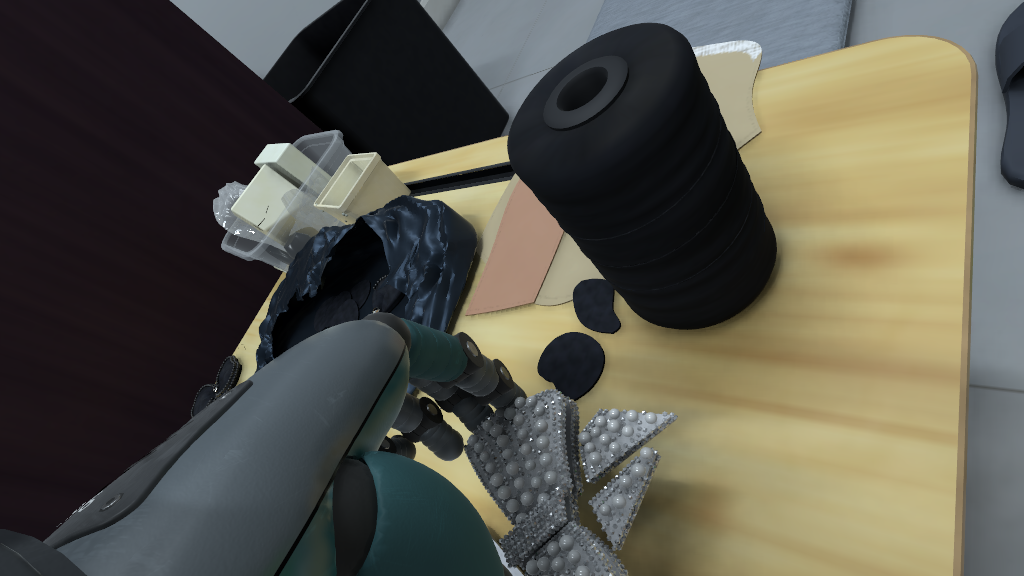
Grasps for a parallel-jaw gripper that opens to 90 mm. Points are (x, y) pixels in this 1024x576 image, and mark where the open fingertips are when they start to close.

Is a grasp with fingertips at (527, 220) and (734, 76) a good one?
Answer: Yes

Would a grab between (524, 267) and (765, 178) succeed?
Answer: No

